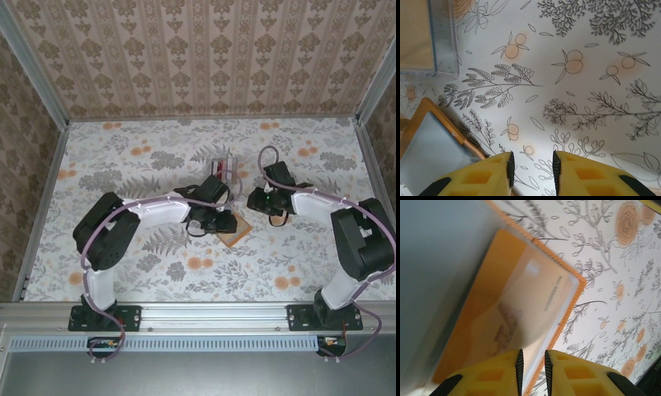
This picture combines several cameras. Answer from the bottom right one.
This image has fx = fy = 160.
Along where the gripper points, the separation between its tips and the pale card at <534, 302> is 1.9 centimetres.
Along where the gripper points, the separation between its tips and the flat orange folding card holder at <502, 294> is 0.9 centimetres.
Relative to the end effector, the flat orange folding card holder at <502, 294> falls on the left.
